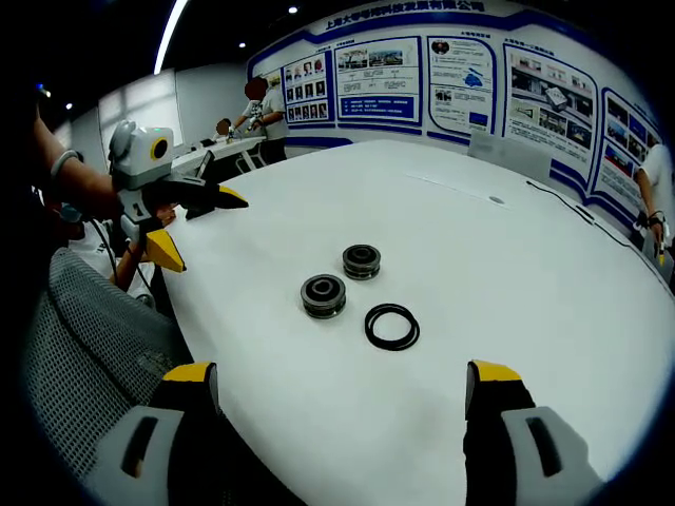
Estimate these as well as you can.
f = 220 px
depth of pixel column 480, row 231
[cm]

approximately 31.6 cm

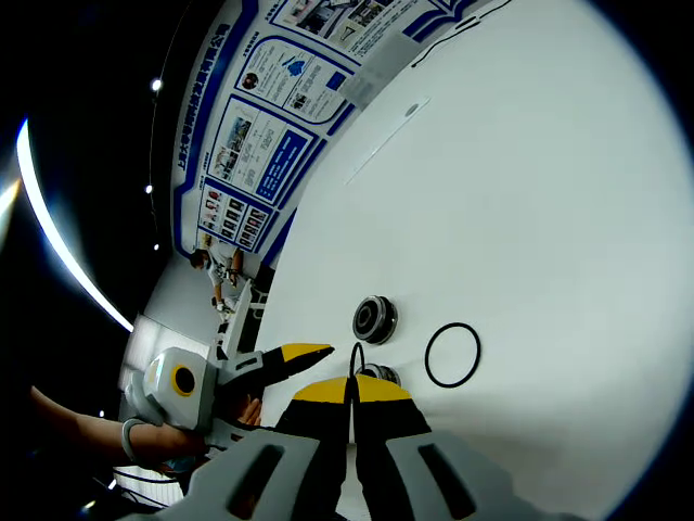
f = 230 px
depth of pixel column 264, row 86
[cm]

approximately 152.7 cm

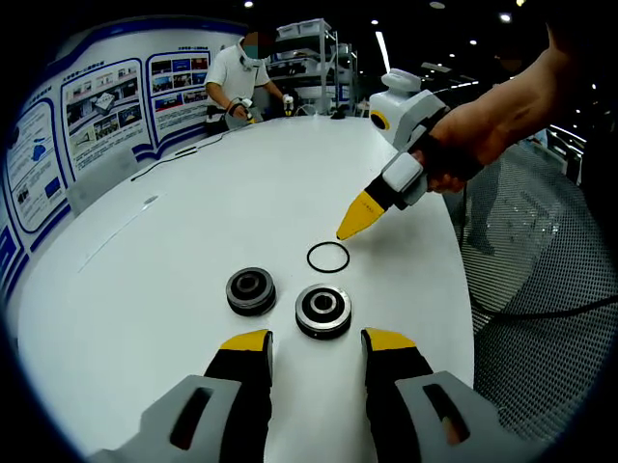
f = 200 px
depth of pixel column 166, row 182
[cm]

approximately 45.7 cm

